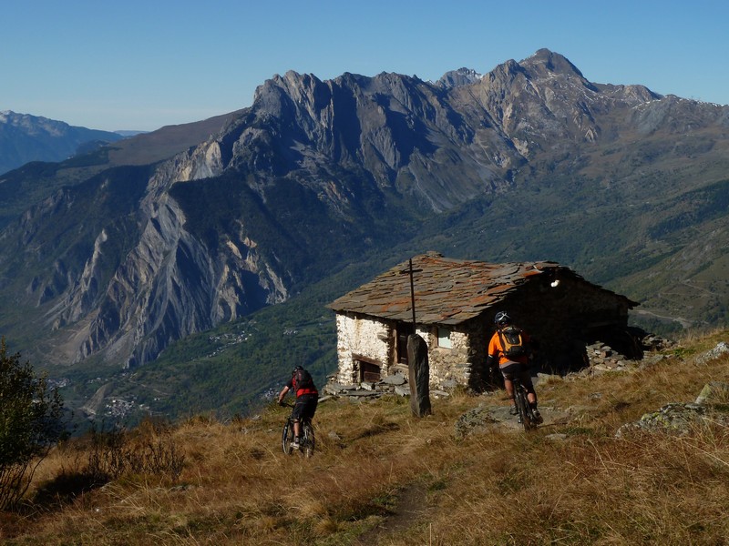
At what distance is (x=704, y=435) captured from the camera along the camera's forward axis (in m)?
8.73

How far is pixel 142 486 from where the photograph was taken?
12.8 metres

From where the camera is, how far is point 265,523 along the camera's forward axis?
9297mm

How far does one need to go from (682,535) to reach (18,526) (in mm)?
10514

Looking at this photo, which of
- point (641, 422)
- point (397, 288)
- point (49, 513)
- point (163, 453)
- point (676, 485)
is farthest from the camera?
point (397, 288)

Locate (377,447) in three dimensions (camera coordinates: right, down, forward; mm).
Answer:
(278, 3674, 14156)

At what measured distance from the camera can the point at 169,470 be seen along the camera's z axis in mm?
13977

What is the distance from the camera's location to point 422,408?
17.3 m

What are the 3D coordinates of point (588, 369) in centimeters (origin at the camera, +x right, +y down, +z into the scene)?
(750, 322, 2255)

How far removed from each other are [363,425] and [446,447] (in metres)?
5.13

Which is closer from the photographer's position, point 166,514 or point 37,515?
point 166,514

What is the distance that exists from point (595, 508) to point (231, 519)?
17.3ft

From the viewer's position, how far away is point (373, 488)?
10281mm

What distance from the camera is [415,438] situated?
1400 cm

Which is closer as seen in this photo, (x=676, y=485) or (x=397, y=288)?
(x=676, y=485)

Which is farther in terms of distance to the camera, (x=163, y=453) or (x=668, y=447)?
(x=163, y=453)

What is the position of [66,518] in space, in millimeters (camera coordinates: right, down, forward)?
(-4996, 4112, 11258)

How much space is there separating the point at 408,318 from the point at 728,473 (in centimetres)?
1695

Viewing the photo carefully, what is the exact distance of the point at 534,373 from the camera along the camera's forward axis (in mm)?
23656

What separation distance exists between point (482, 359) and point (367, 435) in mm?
7994

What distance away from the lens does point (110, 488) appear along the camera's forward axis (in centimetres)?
1318

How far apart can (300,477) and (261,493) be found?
4.72ft

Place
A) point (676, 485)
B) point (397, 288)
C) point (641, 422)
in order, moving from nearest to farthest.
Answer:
point (676, 485)
point (641, 422)
point (397, 288)
